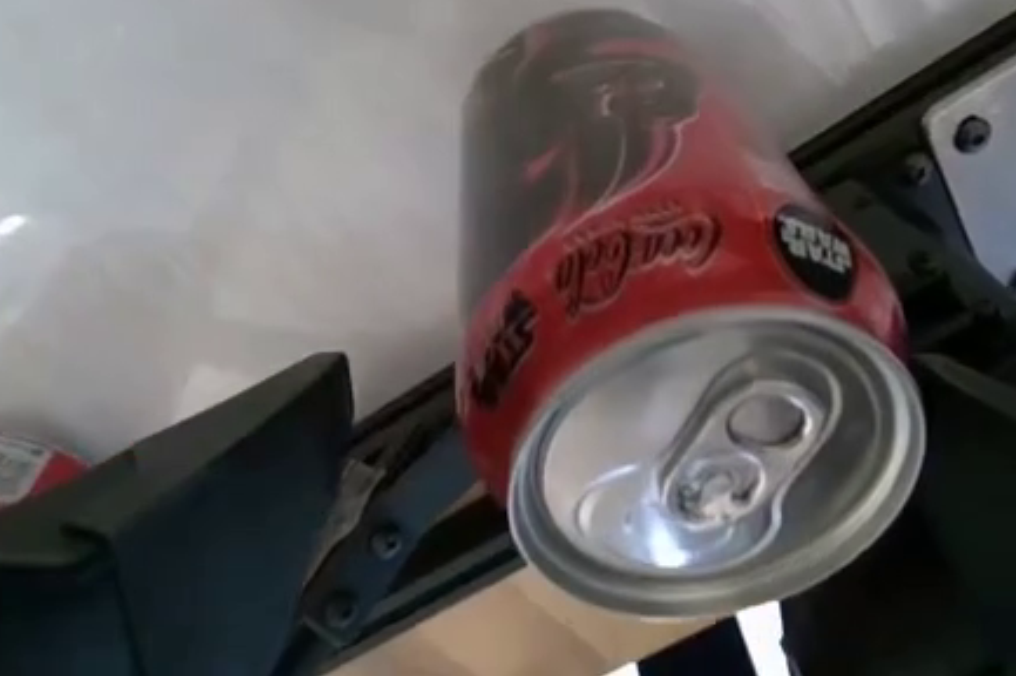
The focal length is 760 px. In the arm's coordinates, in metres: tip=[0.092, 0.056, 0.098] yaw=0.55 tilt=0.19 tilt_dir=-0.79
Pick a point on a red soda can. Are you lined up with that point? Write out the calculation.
Red soda can: pixel (688, 397)
Going straight down, the gripper lands at: (640, 388)
Gap right in the image ≈ 0.005 m
Gap up in the image ≈ 0.004 m
Image right, in the arm's axes = (cos(yaw), sin(yaw)) = (cos(0.55), sin(0.55)) = (0.853, 0.523)
Image up, in the arm's axes = (-sin(yaw), cos(yaw)) = (-0.523, 0.853)
Move = gap right * image right + gap up * image up = 0.005 * (0.853, 0.523) + 0.004 * (-0.523, 0.853) = (0.002, 0.006) m
New position = tip + move = (0.092, 0.056) + (0.002, 0.006) = (0.094, 0.062) m
Distance to move = sqrt(0.002^2 + 0.006^2) = 0.006 m
Lined up (within 0.02 m)? 0.006 < 0.02, so yes
